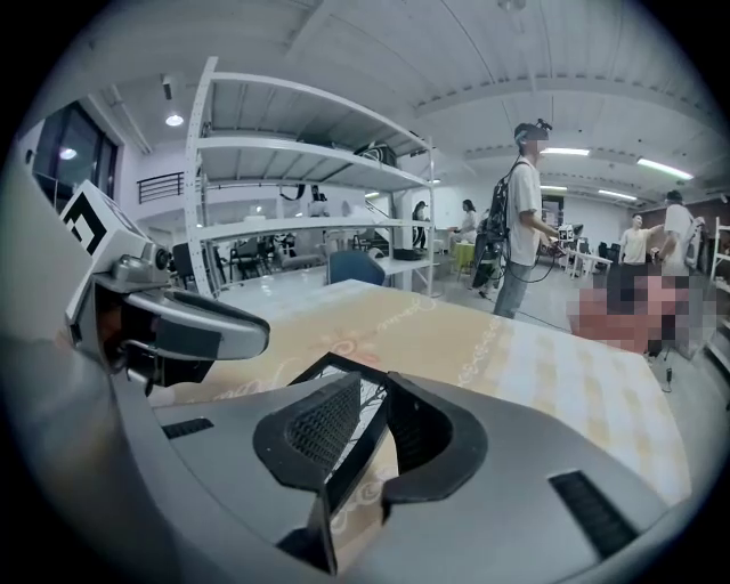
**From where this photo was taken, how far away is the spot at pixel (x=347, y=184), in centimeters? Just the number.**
156.8

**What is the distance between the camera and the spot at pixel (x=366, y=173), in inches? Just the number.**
50.2

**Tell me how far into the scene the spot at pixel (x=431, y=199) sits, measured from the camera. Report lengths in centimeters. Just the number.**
168.6

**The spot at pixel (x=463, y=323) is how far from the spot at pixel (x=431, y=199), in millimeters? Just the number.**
1805

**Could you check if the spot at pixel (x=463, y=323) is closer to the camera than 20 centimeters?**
no

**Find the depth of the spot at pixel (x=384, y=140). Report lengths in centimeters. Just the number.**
136.0

